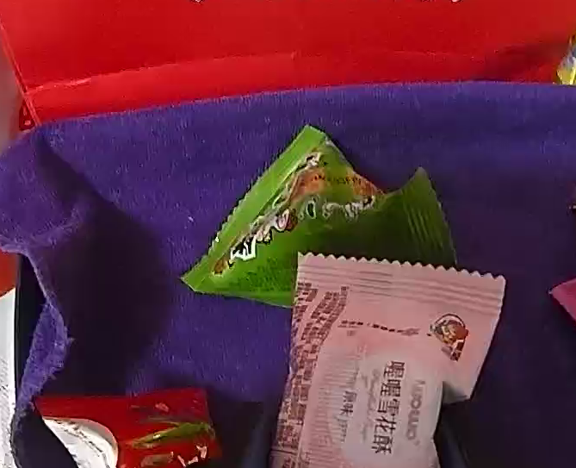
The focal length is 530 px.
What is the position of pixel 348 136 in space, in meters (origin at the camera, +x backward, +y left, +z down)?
(-0.203, -0.023, -0.038)

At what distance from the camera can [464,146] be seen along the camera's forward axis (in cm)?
21.3

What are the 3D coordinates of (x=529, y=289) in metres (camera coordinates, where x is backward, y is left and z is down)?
(-0.187, -0.092, 0.020)

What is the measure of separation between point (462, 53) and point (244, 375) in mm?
143

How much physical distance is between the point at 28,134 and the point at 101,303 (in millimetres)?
67

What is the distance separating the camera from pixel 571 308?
17.5 cm

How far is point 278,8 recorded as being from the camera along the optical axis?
6.52 inches

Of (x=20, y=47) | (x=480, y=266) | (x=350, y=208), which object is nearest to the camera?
(x=350, y=208)

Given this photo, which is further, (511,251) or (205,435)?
(511,251)

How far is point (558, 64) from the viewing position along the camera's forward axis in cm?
20.6

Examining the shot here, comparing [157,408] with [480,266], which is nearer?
[157,408]

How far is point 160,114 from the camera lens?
0.183 metres

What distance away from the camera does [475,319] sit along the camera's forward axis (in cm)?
10.8

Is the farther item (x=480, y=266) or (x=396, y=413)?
(x=480, y=266)

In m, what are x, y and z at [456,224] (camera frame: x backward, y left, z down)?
(-0.201, -0.066, -0.004)

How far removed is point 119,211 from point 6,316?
5.9cm

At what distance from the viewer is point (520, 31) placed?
0.182m

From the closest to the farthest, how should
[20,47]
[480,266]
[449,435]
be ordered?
[449,435] → [20,47] → [480,266]

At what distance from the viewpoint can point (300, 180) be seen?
161mm

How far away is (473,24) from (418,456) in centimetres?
15.2

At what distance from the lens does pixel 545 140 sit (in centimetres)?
21.7

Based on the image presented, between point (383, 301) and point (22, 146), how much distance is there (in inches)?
5.26

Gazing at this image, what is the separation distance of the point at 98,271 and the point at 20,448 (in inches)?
2.56
